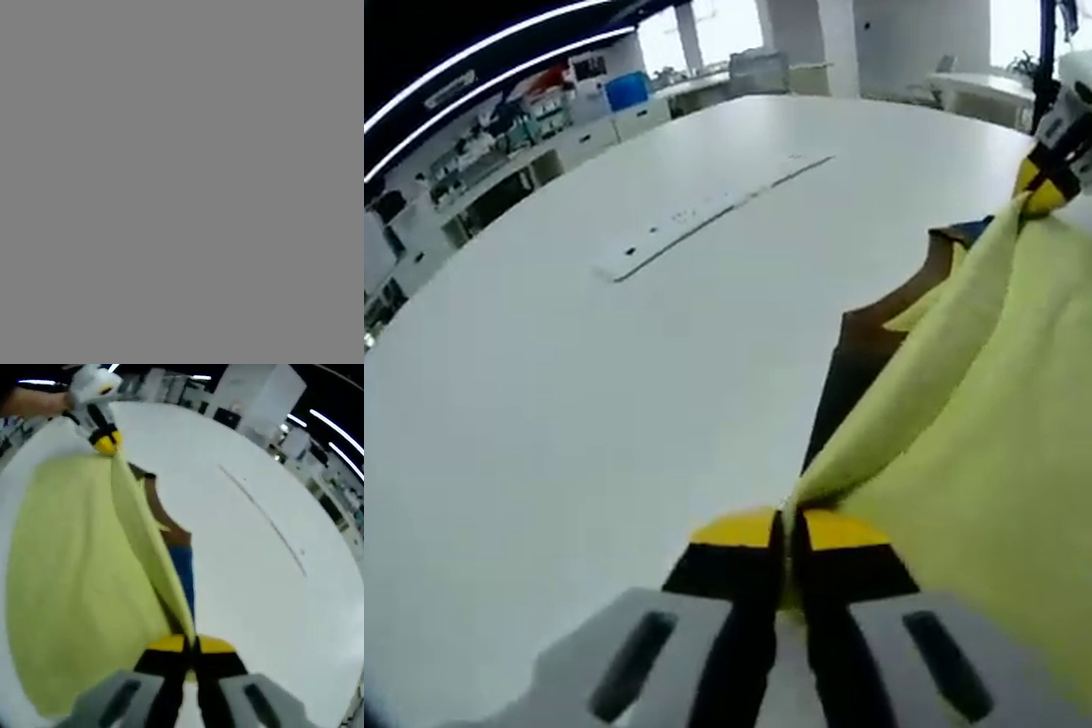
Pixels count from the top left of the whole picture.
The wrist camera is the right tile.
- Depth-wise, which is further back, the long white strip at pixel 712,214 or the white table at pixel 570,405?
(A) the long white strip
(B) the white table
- (A)
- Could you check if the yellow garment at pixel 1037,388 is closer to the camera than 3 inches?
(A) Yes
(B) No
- (B)
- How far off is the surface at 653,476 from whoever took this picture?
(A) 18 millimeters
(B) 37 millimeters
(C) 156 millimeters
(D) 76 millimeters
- (C)
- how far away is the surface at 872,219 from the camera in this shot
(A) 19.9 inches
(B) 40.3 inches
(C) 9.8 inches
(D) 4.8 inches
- (C)
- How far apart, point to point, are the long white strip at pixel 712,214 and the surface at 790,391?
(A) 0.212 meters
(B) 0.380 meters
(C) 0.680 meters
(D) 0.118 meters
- (A)
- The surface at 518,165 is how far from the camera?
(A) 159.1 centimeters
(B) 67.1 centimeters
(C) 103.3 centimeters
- (A)
